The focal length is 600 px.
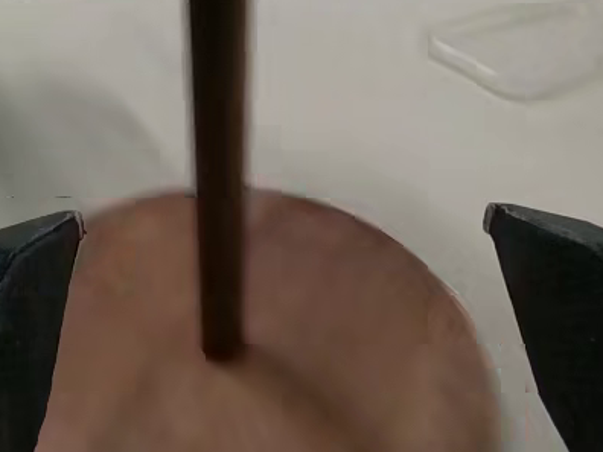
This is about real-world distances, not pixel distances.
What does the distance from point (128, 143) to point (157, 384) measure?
0.446 feet

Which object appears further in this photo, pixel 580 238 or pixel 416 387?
pixel 416 387

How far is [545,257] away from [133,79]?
26.0 cm

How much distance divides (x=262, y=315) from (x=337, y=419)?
36 mm

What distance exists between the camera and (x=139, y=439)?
0.463 feet

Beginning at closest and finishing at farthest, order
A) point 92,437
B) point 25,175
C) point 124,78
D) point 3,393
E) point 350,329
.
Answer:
point 3,393 < point 92,437 < point 350,329 < point 25,175 < point 124,78

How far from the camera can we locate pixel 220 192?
123mm

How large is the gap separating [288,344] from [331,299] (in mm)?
22

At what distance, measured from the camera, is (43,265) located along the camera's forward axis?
0.263 feet

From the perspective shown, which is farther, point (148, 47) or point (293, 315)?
point (148, 47)

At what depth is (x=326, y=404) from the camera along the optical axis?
0.506 ft

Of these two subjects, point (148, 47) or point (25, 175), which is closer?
point (25, 175)

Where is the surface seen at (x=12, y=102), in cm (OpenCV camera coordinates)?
(-14.3, -6.1, 27.8)

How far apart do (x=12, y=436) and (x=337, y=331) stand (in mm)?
111

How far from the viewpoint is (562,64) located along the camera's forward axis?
1.176 feet

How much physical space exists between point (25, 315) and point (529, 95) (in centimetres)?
30.5

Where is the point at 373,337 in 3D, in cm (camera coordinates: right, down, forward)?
(1.9, 3.0, 17.2)

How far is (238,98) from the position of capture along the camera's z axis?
10.6 centimetres

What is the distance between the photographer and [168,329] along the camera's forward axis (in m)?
0.17

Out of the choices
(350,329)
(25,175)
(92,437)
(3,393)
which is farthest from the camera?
(25,175)

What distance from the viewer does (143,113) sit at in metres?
0.28

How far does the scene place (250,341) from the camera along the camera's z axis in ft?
0.54

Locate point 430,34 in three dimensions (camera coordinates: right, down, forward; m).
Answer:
(0.079, -0.119, 0.375)
